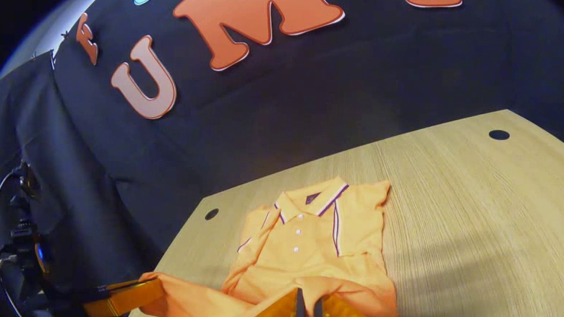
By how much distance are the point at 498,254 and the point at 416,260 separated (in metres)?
0.12

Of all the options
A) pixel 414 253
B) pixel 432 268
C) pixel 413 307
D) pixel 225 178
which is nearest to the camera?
pixel 413 307

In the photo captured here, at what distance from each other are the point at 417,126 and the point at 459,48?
28.0 centimetres

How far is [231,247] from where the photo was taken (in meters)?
0.47

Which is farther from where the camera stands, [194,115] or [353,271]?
[194,115]

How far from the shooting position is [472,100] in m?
0.43

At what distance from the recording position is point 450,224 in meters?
0.25

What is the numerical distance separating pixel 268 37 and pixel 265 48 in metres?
0.03

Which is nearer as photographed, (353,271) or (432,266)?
(432,266)

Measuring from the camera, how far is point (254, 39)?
1.579 ft

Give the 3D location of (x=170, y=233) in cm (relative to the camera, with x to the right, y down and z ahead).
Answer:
(-48.5, 33.7, 85.4)

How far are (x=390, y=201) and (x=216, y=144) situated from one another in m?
0.54

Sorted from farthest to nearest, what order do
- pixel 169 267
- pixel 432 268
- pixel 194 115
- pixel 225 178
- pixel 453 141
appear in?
pixel 225 178, pixel 194 115, pixel 169 267, pixel 453 141, pixel 432 268

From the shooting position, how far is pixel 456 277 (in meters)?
0.18

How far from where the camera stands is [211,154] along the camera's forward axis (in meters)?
0.73

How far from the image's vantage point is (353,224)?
348 millimetres

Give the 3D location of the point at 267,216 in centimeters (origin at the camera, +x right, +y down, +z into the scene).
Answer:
(-3.2, 14.3, 48.7)

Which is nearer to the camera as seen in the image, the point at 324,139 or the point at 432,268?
the point at 432,268

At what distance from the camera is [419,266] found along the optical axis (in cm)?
22.6

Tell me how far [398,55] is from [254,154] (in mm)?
506

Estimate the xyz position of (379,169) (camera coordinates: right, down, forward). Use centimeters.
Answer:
(21.1, 2.2, 47.0)

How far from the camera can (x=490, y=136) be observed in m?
0.36

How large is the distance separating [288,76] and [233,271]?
0.49 metres
